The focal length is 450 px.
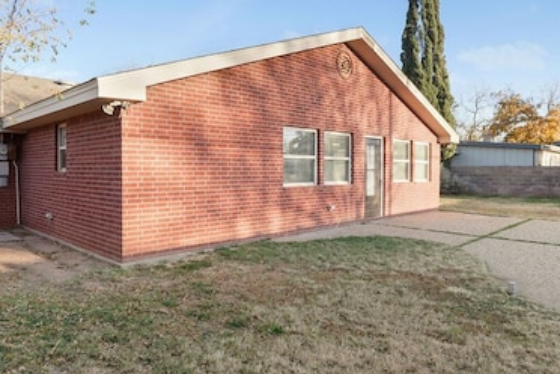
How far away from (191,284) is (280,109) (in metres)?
4.58

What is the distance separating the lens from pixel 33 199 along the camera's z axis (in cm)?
963

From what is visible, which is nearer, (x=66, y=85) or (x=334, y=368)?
(x=334, y=368)

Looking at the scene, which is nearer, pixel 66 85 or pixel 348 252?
pixel 348 252

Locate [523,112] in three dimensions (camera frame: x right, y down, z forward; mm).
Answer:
(18022, -5550, 36290)

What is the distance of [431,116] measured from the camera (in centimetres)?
1425

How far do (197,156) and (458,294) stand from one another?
4.37 m

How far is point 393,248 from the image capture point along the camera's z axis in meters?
8.13

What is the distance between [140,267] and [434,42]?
22.6 metres

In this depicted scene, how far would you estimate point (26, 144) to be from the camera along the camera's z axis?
32.8 feet

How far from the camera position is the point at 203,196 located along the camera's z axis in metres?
7.67

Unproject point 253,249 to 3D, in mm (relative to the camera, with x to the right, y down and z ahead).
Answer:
(-488, 1098, 7793)

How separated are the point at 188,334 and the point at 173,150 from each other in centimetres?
381

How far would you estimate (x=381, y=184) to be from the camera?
1262 centimetres

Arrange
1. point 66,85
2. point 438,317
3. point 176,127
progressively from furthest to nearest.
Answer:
point 66,85 > point 176,127 > point 438,317

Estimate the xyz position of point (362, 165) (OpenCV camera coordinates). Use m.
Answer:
(1.99, -0.53, 11.56)

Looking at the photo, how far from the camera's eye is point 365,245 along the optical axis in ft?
27.4

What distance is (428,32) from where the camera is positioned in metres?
24.6

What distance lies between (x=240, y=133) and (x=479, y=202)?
1428 centimetres

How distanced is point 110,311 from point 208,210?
3.50 m

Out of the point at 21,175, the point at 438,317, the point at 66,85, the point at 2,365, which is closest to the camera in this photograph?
the point at 2,365

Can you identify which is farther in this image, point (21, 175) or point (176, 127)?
point (21, 175)

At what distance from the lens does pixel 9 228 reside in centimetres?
997
